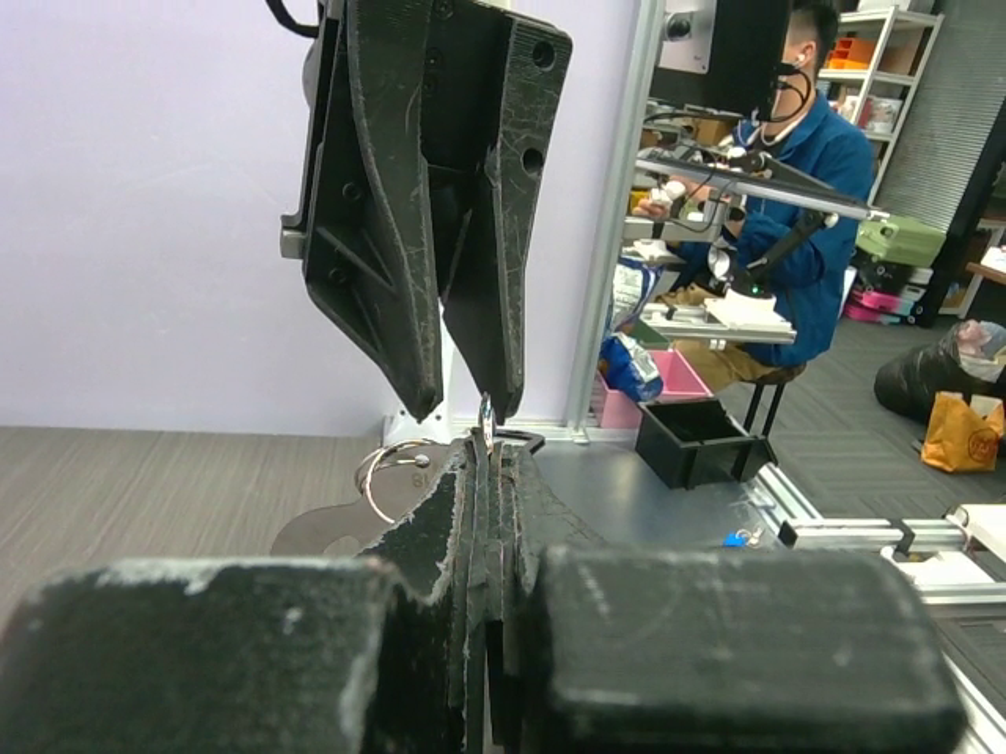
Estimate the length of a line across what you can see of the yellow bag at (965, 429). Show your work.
Real size ≈ 34.1 cm
Edges: (955, 472), (974, 397)
Size in the image = √((974 − 955)² + (472 − 397)²) = 77 px
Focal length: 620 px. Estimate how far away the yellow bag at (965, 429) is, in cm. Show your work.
Distance = focal length × real size / size in the image = 620 × 34.1 / 77 = 274.6 cm
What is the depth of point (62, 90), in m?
0.689
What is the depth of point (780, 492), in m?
0.874
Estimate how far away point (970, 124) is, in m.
4.001
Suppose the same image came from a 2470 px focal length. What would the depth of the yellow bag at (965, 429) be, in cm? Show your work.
Distance = focal length × real size / size in the image = 2470 × 34.1 / 77 = 1093.9 cm
